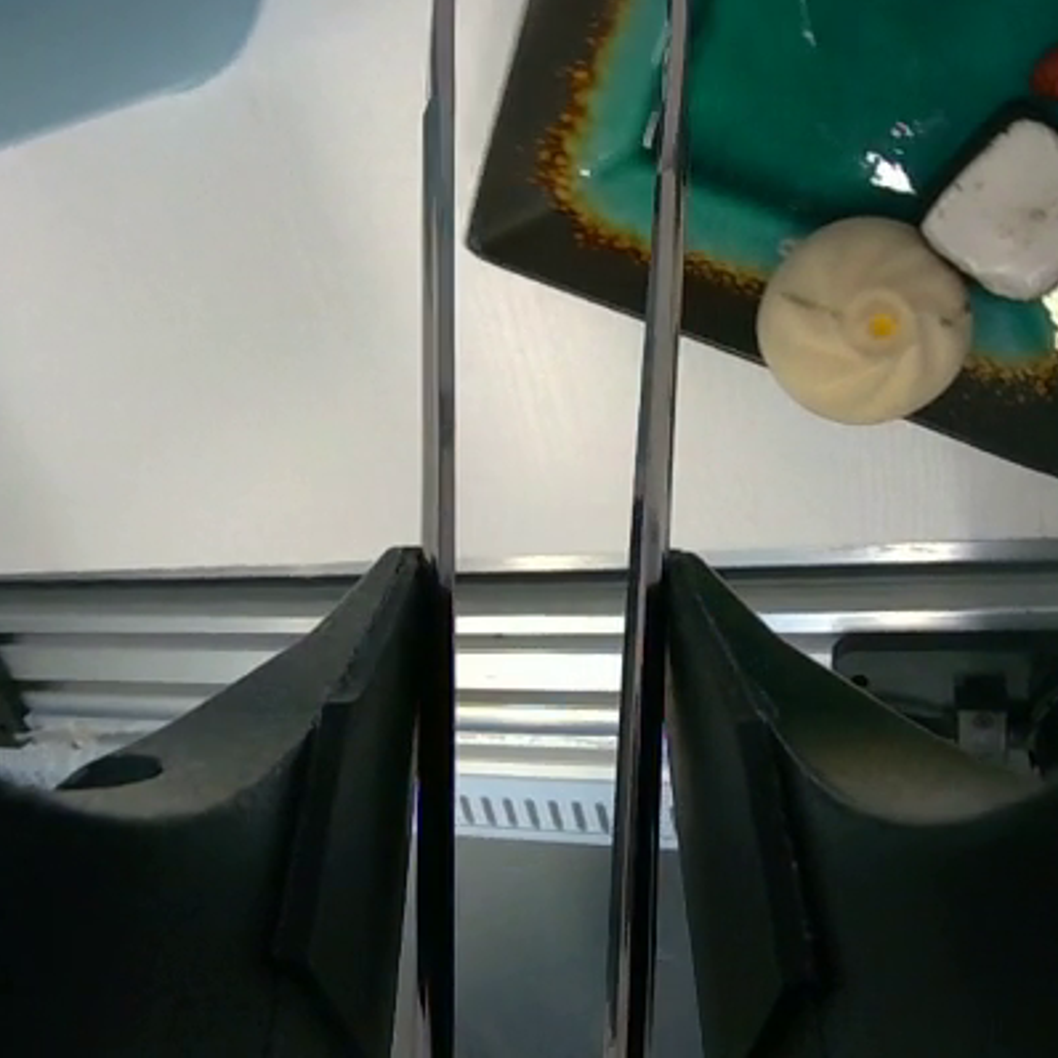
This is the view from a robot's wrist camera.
[request] Looking at the picture, what's the actual width of the round bun at (x=867, y=328)?
A. 2.2 cm
B. 8.4 cm
C. 3.5 cm
D. 5.4 cm
[reply] D. 5.4 cm
[request] Range to the round bun at (x=867, y=328)?
A. 28.1 cm
B. 18.6 cm
[reply] A. 28.1 cm
[request] What's the distance to the white cube at (x=1032, y=200) from the camera position?
A. 13.1 cm
B. 27.1 cm
C. 6.3 cm
[reply] B. 27.1 cm
